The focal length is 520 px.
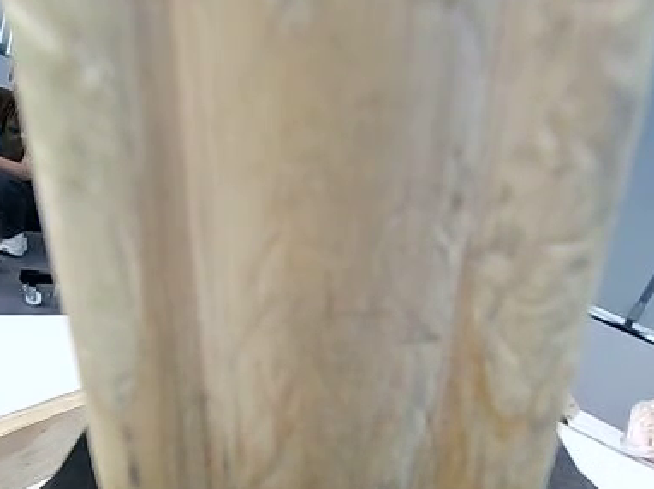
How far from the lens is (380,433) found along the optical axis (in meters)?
0.06

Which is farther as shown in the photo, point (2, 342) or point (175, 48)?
point (2, 342)

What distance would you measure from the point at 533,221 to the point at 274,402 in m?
0.04

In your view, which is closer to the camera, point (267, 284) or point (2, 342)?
point (267, 284)

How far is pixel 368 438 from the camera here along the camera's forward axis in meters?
0.06

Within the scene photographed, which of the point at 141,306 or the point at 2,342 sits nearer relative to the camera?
the point at 141,306

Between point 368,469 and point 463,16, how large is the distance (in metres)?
0.05

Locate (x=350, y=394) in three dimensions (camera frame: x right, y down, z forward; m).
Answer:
(0.003, 0.017, 0.058)

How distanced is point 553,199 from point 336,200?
0.02 meters

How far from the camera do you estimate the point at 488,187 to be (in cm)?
5.8

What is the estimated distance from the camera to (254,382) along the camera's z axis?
5.9 centimetres

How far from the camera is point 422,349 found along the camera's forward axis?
5.9 cm

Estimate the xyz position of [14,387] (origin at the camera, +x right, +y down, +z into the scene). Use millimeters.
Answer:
(-253, 115, 411)

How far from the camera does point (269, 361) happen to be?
0.06m

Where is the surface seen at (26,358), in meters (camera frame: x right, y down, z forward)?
(-0.269, 0.102, 0.459)

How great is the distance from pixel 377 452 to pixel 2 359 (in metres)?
0.48

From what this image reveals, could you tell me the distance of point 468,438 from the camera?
0.06 m

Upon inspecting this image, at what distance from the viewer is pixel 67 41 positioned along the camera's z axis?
58 millimetres

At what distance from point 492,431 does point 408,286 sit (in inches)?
0.79

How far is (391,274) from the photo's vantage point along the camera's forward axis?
59mm

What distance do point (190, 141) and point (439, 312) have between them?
33mm
